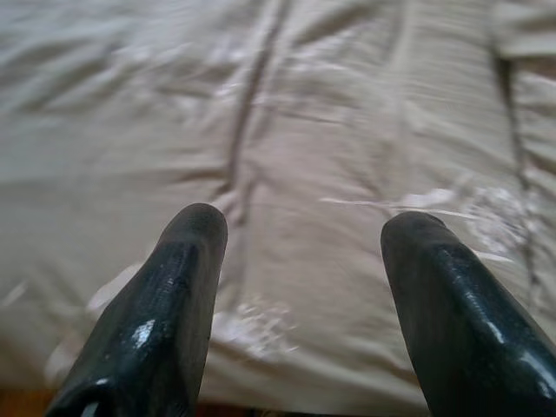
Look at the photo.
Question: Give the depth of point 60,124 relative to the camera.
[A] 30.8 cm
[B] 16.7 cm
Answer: A

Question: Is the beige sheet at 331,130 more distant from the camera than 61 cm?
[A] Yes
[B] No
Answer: B

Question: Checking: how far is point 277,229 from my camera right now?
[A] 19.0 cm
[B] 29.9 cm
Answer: B

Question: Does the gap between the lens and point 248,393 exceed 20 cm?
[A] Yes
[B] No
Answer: A

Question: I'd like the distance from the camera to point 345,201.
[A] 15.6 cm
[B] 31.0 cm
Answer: B

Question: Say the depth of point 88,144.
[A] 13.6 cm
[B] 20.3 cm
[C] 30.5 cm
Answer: C

